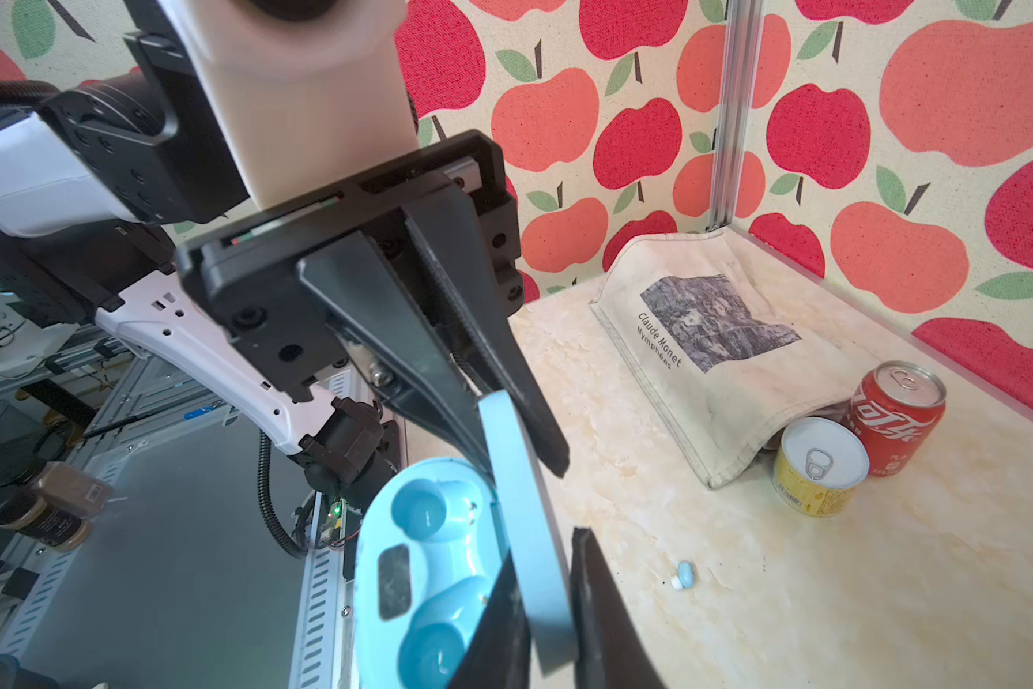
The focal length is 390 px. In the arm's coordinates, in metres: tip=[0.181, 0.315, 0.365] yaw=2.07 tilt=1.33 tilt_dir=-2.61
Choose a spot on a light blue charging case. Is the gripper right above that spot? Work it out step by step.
Light blue charging case: pixel (413, 556)
Going straight down, the gripper lands at: (550, 554)
Error right in the picture ≈ -0.032 m
Error up in the picture ≈ -0.001 m
Picture right, in the arm's axes = (cos(yaw), sin(yaw)) = (cos(2.07), sin(2.07)) = (-0.479, 0.878)
Picture up, in the arm's axes = (-sin(yaw), cos(yaw)) = (-0.878, -0.479)
Move = error right · picture right + error up · picture up = -0.032 · (-0.479, 0.878) + (-0.001) · (-0.878, -0.479) = (0.016, -0.028) m
Target = tip + move = (0.181, 0.315) + (0.016, -0.028) = (0.197, 0.287) m
Length of the move = √(0.016² + (-0.028)²) = 0.032 m
Lined up (within 0.02 m)? 0.032 ≥ 0.02, so no
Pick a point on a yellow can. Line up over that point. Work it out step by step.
Yellow can: pixel (820, 471)
Going straight down, the gripper lands at: (550, 554)
Error right in the picture ≈ 0.224 m
Error up in the picture ≈ 0.171 m
Picture right, in the arm's axes = (cos(yaw), sin(yaw)) = (cos(2.07), sin(2.07)) = (-0.479, 0.878)
Picture up, in the arm's axes = (-sin(yaw), cos(yaw)) = (-0.878, -0.479)
Move = error right · picture right + error up · picture up = 0.224 · (-0.479, 0.878) + 0.171 · (-0.878, -0.479) = (-0.257, 0.115) m
Target = tip + move = (0.181, 0.315) + (-0.257, 0.115) = (-0.076, 0.430) m
Length of the move = √((-0.257)² + 0.115²) = 0.282 m
Lined up already (within 0.02 m)? 0.282 ≥ 0.02, so no
